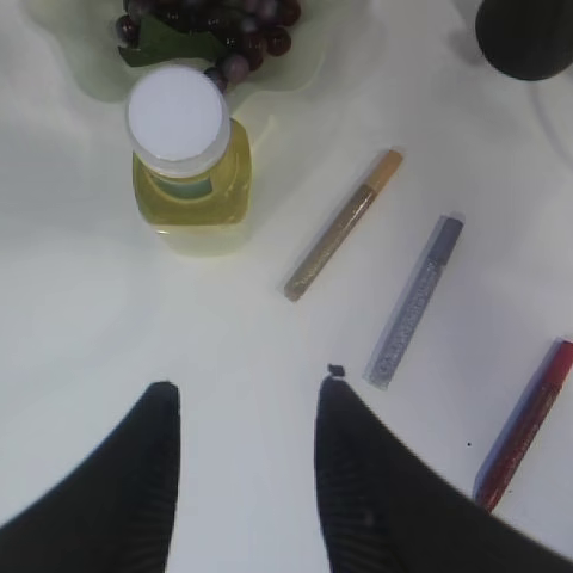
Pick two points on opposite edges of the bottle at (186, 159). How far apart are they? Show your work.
Real size: about 5.8 cm
Edges: (132, 166), (250, 153)
Size in the image = sqrt((250 - 132)^2 + (166 - 153)^2) = 119 px
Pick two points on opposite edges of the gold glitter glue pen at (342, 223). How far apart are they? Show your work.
Real size: about 13.1 cm
Edges: (288, 296), (397, 152)
Size in the image = sqrt((397 - 288)^2 + (296 - 152)^2) = 181 px
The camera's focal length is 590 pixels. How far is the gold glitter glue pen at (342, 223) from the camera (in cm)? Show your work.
Distance from the camera = focal length * real size / size in the image = 590 * 13.1 / 181 = 42.7 cm
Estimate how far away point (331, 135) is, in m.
0.432
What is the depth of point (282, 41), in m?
0.406
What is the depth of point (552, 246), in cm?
42.3
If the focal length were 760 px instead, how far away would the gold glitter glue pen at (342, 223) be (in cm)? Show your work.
Distance from the camera = focal length * real size / size in the image = 760 * 13.1 / 181 = 55.0 cm
